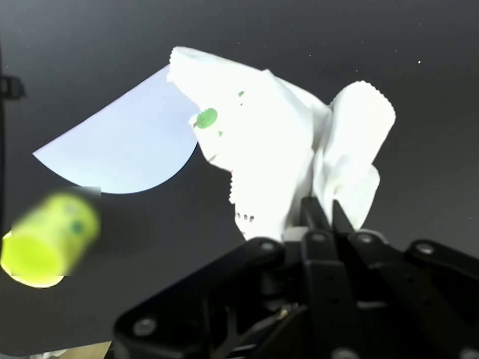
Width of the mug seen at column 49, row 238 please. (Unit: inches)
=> Roughly 3.6 inches.
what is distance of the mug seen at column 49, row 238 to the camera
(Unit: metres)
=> Around 0.450 metres.
